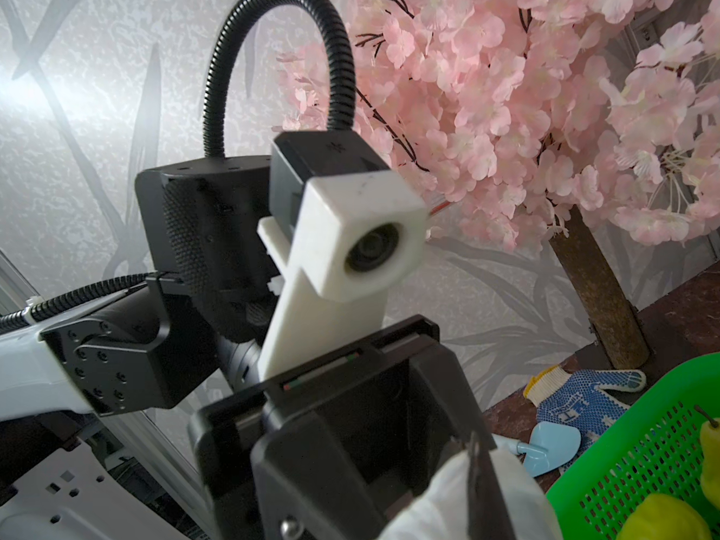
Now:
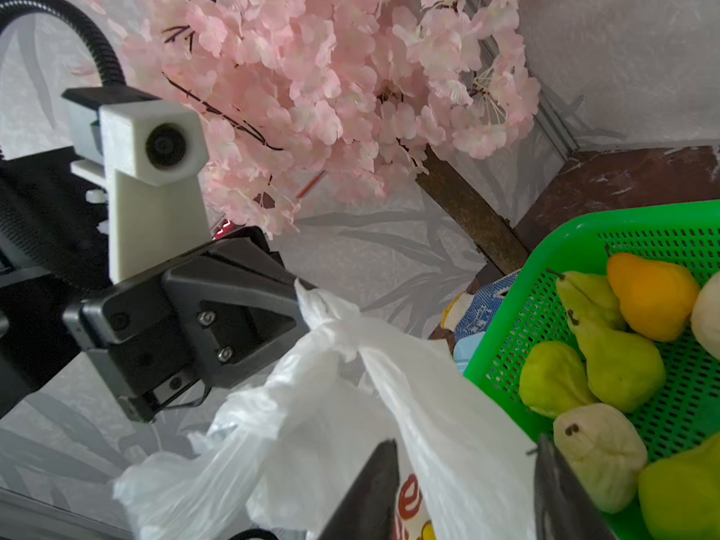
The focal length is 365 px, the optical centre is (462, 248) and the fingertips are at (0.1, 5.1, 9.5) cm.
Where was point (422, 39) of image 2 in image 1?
[633, 102]
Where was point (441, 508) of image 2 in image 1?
out of view
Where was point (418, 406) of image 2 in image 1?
out of view
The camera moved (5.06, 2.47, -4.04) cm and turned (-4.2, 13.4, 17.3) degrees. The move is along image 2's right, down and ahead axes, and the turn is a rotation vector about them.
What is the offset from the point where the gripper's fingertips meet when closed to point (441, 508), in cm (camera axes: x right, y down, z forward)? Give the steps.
Same point in image 1: out of view, so can't triangulate
Depth ≈ 12.4 cm
Right of the camera ≈ -0.7 cm
Down from the camera ≈ 8.3 cm
Offset = (right, down, depth) - fingertips = (-0.7, 8.3, 12.4) - (0.1, 5.1, 9.5) = (-0.8, 3.2, 2.9) cm
If I closed now, would that point be between the fingertips? no
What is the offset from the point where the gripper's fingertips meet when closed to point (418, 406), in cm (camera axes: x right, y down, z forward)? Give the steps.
Same point in image 1: out of view, so can't triangulate
Depth ≈ 13.5 cm
Right of the camera ≈ -1.6 cm
Down from the camera ≈ 5.4 cm
Offset = (right, down, depth) - fingertips = (-1.6, 5.4, 13.5) - (0.1, 5.1, 9.5) = (-1.7, 0.3, 4.0) cm
If I closed now, would that point be between the fingertips? no
